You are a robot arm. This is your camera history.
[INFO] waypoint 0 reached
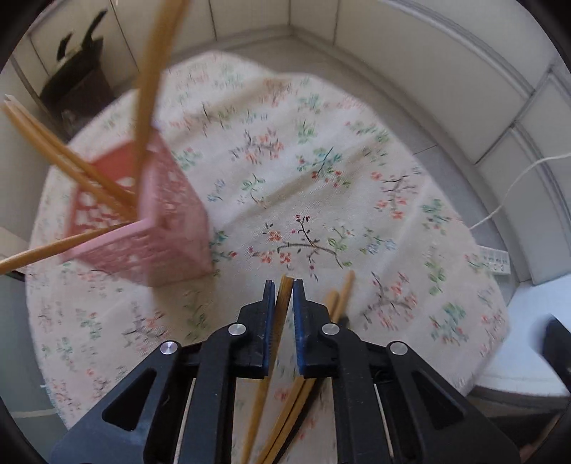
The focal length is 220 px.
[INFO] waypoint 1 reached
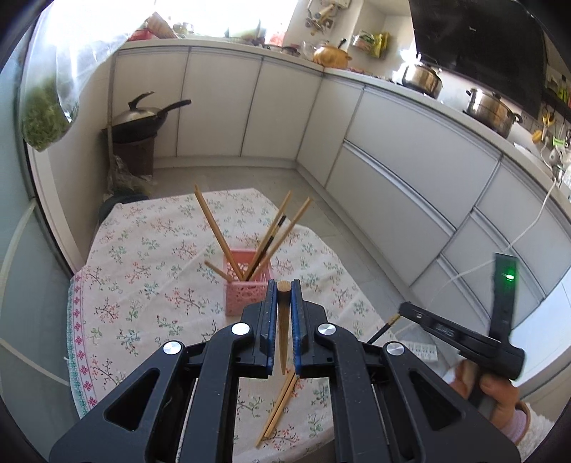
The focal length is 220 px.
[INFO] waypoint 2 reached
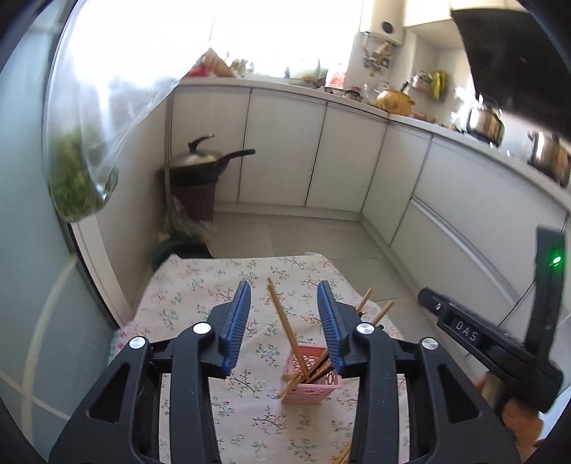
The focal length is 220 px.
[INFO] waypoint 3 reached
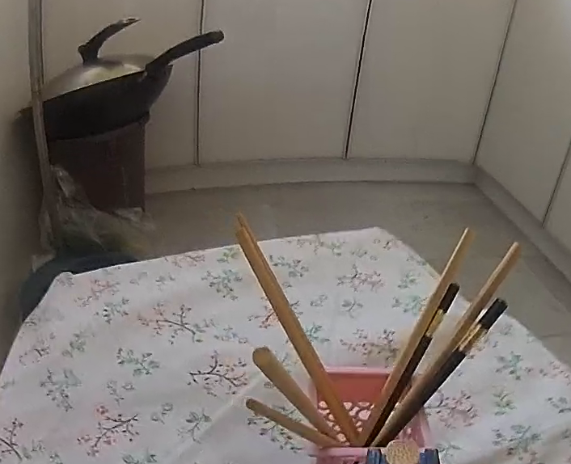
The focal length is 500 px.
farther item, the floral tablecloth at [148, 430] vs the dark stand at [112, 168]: the dark stand
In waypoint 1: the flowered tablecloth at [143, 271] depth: 37.2 cm
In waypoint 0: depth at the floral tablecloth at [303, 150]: 21.3 cm
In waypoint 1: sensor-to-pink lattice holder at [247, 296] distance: 33.4 cm
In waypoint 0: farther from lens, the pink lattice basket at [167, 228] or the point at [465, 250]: the point at [465, 250]
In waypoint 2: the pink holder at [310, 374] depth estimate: 29.3 cm
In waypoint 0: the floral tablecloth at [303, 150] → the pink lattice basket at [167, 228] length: 16.0 cm
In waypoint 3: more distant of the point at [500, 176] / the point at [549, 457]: the point at [500, 176]
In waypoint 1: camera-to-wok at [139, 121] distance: 65.1 cm
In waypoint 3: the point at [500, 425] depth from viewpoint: 39.3 cm
